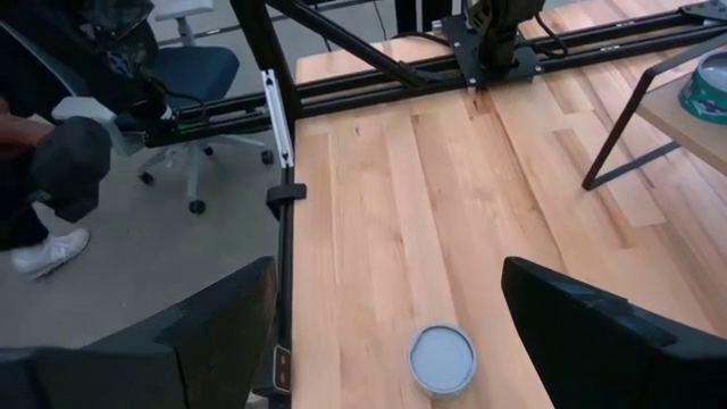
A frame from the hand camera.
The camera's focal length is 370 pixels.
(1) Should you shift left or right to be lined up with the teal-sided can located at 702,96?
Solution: Right
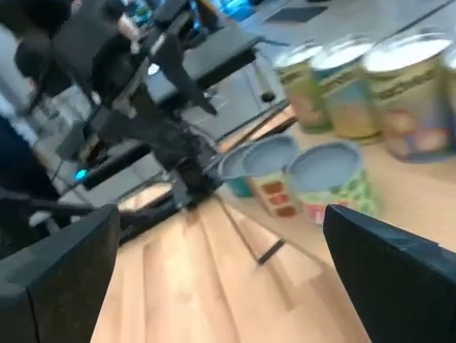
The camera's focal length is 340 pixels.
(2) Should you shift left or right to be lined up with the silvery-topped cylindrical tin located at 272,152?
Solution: Right
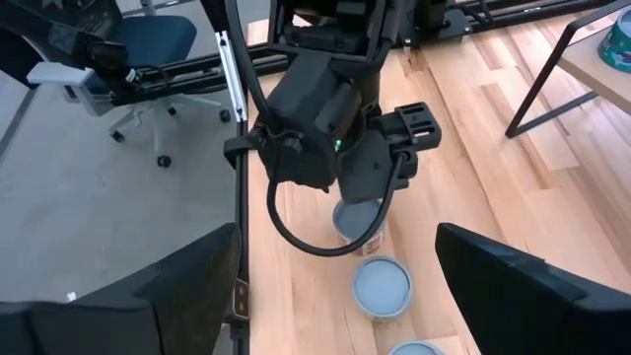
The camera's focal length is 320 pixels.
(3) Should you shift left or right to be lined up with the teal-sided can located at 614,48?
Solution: Right
